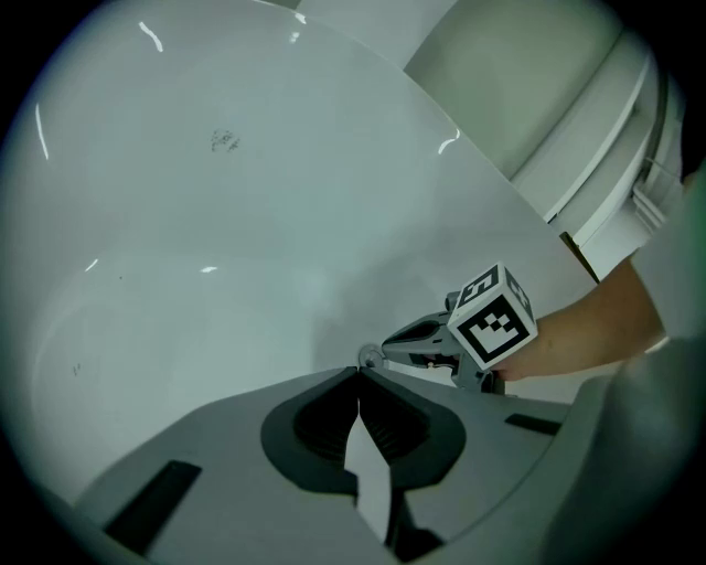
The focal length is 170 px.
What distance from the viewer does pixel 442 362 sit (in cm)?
18.8

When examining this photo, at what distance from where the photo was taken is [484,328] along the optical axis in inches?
5.27

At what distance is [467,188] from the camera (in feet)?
1.674

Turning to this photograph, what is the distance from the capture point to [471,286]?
180mm

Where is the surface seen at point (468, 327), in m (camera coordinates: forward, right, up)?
(0.142, 0.111, -0.043)

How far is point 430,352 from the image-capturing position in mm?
183

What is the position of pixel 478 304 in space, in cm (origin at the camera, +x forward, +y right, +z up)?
(13.4, 11.5, -1.9)

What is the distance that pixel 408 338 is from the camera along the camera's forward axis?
230mm

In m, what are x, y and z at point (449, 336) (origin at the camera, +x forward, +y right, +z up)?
(0.179, 0.113, -0.063)

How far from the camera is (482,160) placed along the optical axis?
18.30 inches

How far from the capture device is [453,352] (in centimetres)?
16.1

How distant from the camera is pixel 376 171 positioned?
0.412 meters
